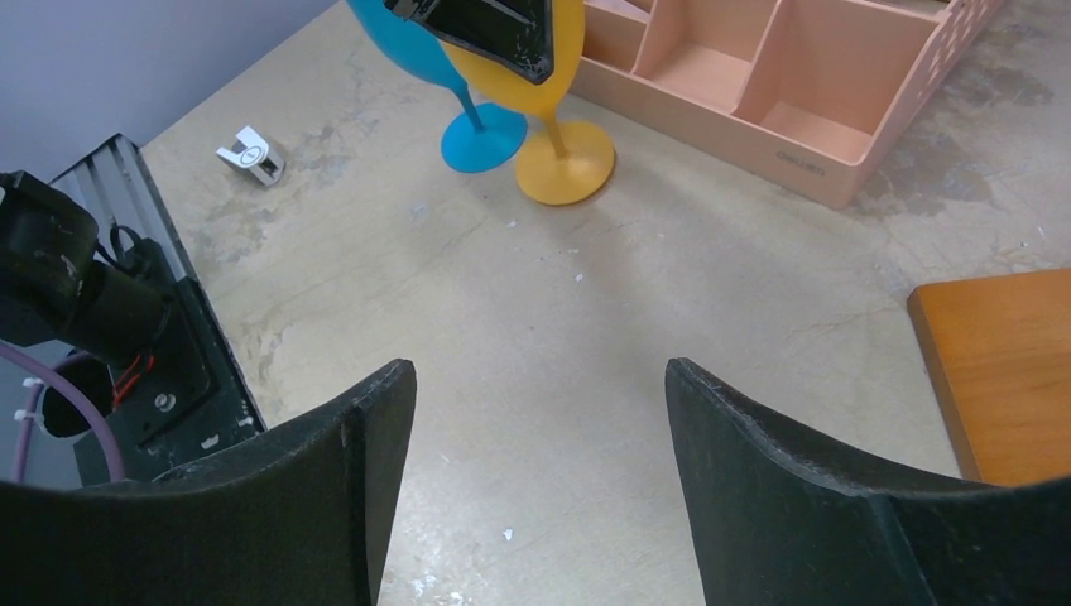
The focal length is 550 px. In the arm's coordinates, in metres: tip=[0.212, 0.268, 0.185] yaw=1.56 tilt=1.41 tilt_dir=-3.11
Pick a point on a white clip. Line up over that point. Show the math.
White clip: at (254, 158)
Going straight down, the gripper lands at: (634, 492)
Offset right in the image ≈ -0.304 m
Offset up in the image ≈ 0.293 m
Image right, in the arm's axes = (cos(yaw), sin(yaw)) = (cos(1.56), sin(1.56)) = (0.011, 1.000)
Image up, in the arm's axes = (-sin(yaw), cos(yaw)) = (-1.000, 0.011)
Move = offset right · image right + offset up · image up = -0.304 · (0.011, 1.000) + 0.293 · (-1.000, 0.011) = (-0.296, -0.301) m
Target = tip + move = (0.212, 0.268) + (-0.296, -0.301) = (-0.084, -0.033) m
Distance to move = √((-0.296)² + (-0.301)²) = 0.422 m
Lined up to begin with (within 0.02 m)? 0.422 ≥ 0.02, so no
